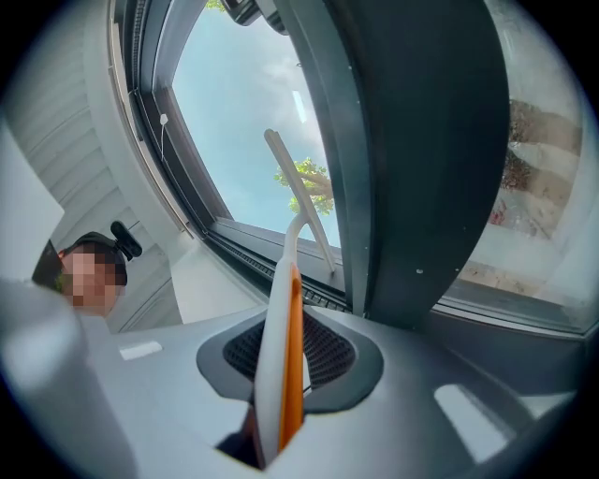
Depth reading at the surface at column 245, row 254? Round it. about 40 centimetres
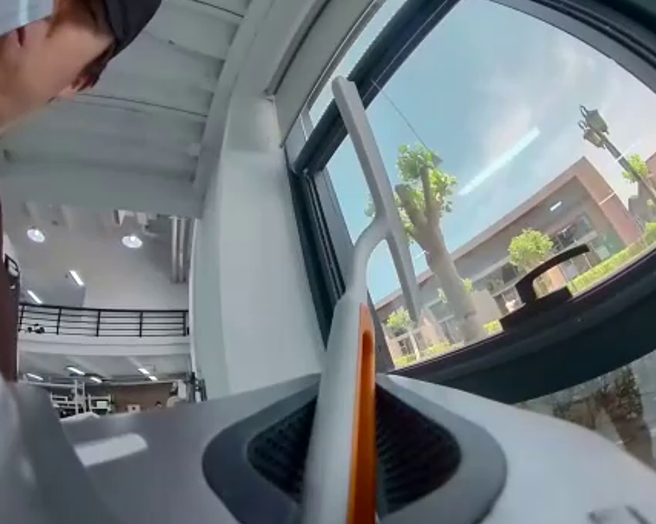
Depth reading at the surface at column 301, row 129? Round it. about 85 centimetres
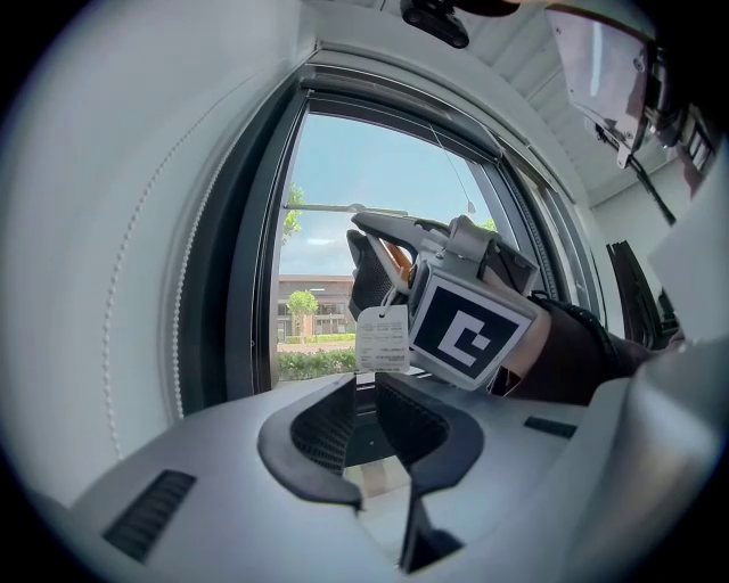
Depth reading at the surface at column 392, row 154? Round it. about 44 centimetres
